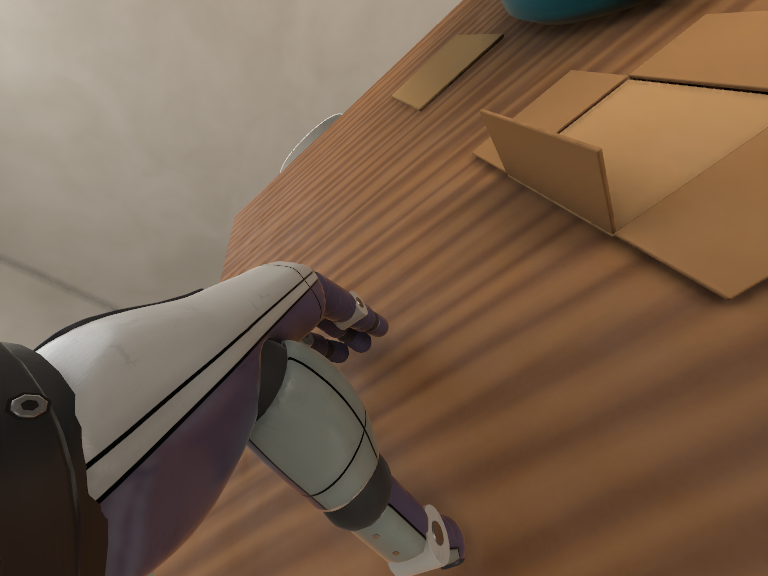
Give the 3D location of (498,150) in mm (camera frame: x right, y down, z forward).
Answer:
(81, -97, 222)

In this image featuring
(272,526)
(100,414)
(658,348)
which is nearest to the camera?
(100,414)

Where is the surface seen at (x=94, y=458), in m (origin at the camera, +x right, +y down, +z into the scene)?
(-0.040, 0.023, 0.043)

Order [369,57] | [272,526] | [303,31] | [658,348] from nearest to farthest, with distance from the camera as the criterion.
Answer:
1. [658,348]
2. [272,526]
3. [303,31]
4. [369,57]

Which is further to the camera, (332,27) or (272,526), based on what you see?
(332,27)

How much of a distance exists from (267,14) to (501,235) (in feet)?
6.177

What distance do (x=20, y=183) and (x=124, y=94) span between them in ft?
2.412

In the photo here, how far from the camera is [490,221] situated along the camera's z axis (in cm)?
22.7

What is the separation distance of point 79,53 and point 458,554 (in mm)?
2192

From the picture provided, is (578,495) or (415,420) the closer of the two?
(578,495)

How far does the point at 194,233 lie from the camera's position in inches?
78.28

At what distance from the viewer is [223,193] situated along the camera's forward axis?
189.3 cm

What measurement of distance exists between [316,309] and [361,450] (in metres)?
0.049

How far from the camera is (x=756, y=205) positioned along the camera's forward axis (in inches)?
5.22

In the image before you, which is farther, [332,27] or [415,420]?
[332,27]

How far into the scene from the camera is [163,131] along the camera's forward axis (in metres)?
1.636

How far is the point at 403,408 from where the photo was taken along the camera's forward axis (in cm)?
18.5

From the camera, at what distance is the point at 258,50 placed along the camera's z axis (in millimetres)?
1545

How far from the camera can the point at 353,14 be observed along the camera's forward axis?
1.558 meters

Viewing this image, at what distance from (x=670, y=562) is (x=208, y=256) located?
7.831 ft

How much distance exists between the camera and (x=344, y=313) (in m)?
0.156

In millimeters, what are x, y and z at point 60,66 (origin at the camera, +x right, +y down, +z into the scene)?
(-1440, -986, 1400)

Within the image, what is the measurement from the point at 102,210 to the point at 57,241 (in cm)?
33.7
